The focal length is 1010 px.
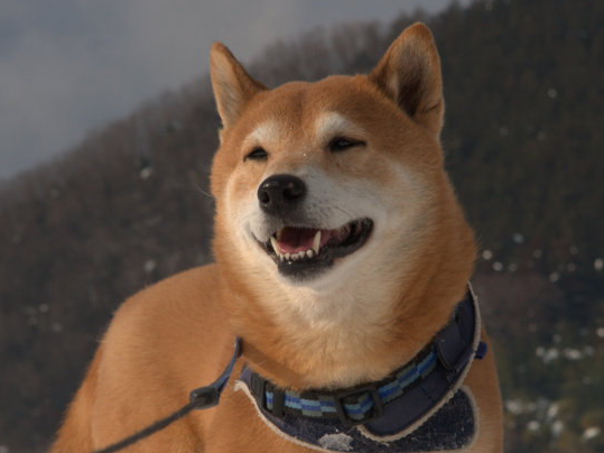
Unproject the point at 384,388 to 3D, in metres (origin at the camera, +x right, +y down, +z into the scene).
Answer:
(0.23, 0.44, 2.75)

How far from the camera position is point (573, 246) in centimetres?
6796

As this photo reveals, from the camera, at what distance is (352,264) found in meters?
2.73

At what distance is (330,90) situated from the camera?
3.02m

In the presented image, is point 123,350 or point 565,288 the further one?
point 565,288

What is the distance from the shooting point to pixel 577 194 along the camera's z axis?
2861 inches

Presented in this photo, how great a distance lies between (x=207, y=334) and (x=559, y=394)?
59.0 meters

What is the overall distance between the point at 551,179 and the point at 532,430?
26242 millimetres

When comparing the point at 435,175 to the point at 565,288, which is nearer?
the point at 435,175

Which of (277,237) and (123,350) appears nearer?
(277,237)

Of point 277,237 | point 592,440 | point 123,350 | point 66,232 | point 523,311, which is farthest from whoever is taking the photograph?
point 66,232

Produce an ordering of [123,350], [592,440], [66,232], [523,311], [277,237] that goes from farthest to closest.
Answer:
[66,232], [523,311], [592,440], [123,350], [277,237]

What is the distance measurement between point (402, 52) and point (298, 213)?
789 millimetres

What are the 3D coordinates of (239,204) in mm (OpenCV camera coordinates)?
(-178, -62, 2909)

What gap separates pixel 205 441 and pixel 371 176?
3.45 ft

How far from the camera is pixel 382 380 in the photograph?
2773 mm

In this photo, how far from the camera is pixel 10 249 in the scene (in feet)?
257

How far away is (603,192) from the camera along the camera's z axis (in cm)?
7190

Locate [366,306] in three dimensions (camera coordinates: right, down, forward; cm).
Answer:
(18, 22, 279)

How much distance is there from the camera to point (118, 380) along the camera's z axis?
3.74 metres

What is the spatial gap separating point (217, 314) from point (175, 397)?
0.33 meters

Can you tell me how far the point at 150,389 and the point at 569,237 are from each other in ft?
221

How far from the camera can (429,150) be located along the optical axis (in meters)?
3.03
